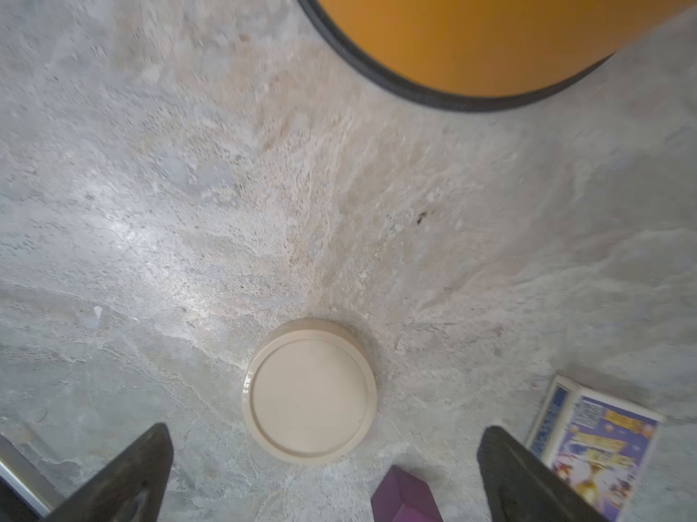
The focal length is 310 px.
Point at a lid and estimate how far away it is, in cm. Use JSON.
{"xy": [309, 386], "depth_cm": 19.0}
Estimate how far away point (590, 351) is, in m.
0.20
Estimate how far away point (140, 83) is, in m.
0.18
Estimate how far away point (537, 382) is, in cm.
20.3
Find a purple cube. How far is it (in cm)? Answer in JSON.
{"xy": [401, 499], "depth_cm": 18.6}
